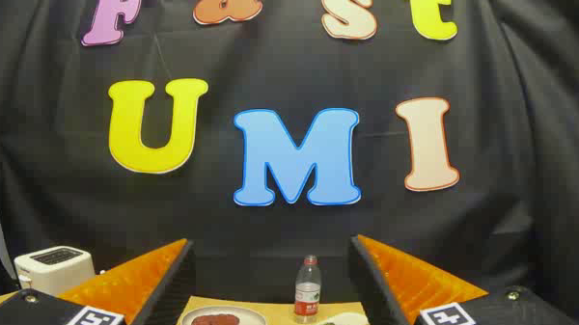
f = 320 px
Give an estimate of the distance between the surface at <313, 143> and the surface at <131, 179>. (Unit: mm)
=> ~555 mm.
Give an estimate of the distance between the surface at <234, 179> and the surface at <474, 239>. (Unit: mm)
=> ~751 mm.
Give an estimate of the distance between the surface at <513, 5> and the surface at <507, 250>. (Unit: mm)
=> ~969 mm.
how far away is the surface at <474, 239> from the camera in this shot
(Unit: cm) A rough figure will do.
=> ~80 cm.
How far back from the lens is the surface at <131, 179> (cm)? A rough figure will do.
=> ~85 cm.
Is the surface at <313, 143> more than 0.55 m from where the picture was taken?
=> Yep.
